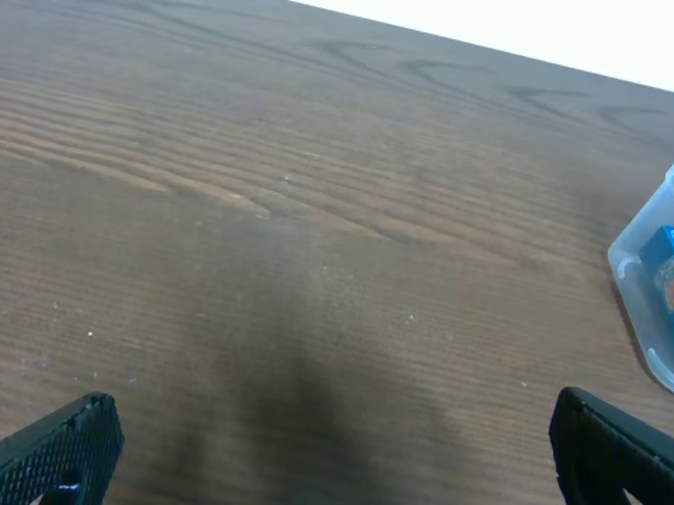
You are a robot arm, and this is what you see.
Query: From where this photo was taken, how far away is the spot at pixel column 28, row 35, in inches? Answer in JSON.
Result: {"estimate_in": 14.2}
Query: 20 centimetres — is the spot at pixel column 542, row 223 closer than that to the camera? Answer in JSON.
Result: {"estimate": false}
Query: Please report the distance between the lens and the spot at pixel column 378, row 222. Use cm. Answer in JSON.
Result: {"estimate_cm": 29.1}
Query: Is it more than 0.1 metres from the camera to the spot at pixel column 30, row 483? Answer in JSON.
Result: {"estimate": false}
